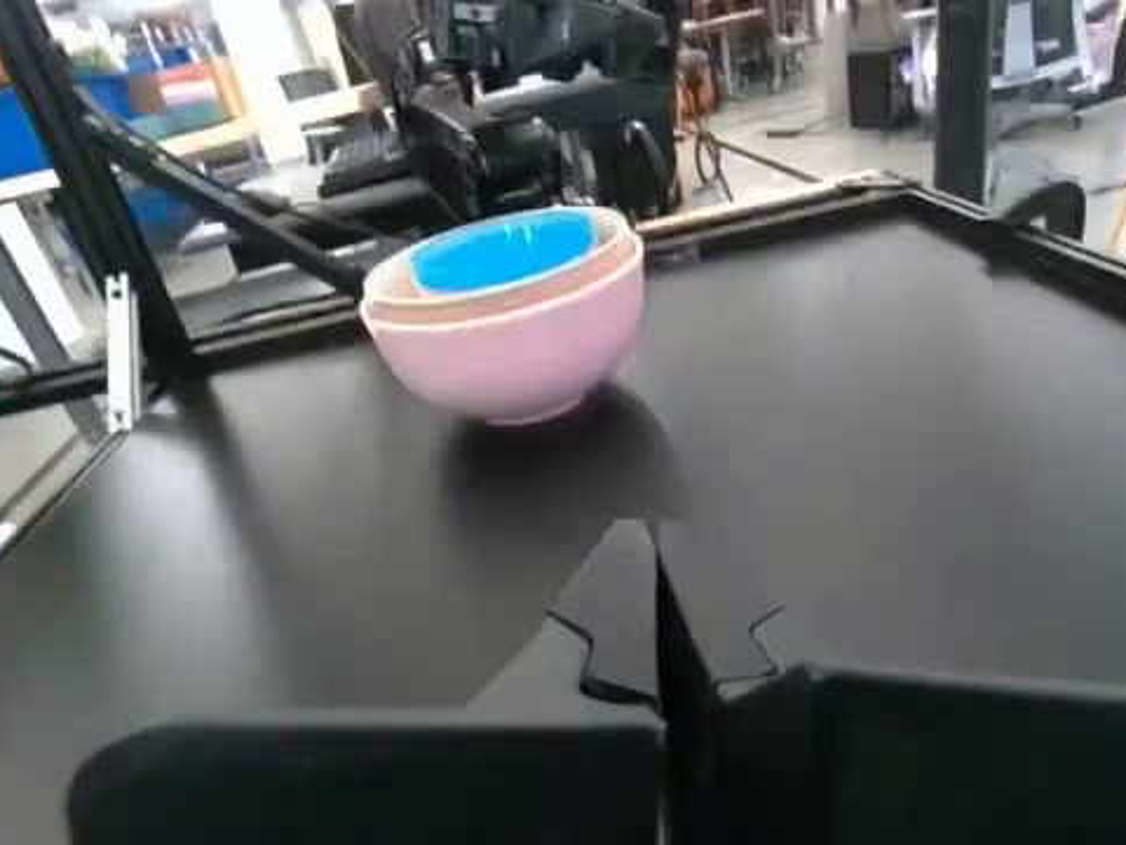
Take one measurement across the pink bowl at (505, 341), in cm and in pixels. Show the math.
True size ~ 15.3 cm
Edges: (397, 375), (640, 314)
Size in pixels = sqrt((640 - 397)**2 + (375 - 314)**2) = 251 px
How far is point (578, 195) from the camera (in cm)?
79.9
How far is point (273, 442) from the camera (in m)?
0.52
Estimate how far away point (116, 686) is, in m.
0.34
